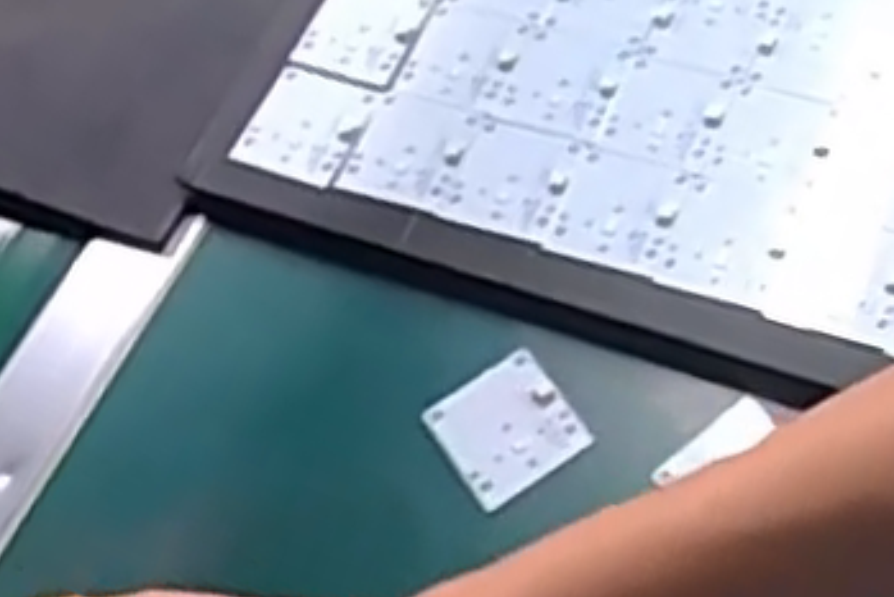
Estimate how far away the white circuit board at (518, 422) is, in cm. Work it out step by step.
Edges: (450, 466), (560, 390)
Real size: about 4.9 cm
Size in pixels = sqrt((560 - 450)^2 + (466 - 390)^2) = 134 px
Focal length: about 1590 px
Depth = focal length * real size / size in pixels = 1590 * 4.9 / 134 = 58.1 cm
